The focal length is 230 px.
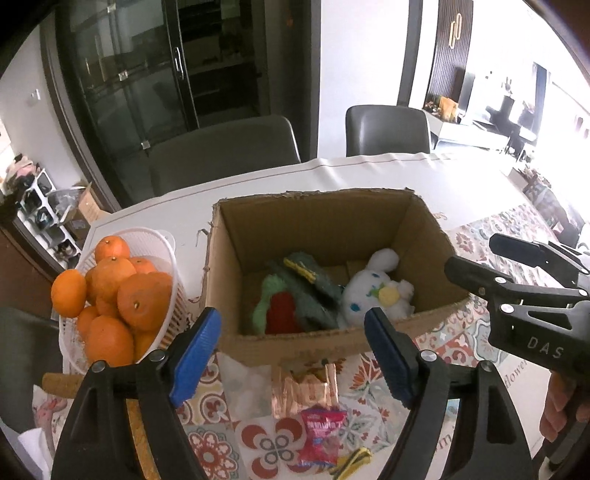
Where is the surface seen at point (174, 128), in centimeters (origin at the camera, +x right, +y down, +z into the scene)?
(-71.1, -73.6, 108.7)

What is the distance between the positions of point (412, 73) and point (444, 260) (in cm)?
303.7

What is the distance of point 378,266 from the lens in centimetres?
29.2

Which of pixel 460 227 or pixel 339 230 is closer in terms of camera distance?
pixel 339 230

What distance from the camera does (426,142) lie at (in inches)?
25.27

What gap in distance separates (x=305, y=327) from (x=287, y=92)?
1496 mm

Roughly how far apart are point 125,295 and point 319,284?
21.9 centimetres

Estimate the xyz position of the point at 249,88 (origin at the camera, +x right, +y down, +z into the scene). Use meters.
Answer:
(-0.276, -1.045, 1.172)

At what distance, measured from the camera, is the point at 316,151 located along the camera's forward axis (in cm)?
140.8

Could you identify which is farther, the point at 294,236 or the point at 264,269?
the point at 264,269

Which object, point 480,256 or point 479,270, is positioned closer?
point 479,270

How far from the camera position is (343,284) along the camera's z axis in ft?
1.067

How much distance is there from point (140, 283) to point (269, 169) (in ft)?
1.307

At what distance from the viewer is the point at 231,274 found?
25.2 cm

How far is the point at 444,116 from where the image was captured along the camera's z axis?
5.899ft

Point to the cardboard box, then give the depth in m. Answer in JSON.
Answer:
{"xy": [325, 222], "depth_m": 0.264}

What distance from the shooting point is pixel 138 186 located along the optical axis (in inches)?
50.76

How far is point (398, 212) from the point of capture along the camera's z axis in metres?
0.259
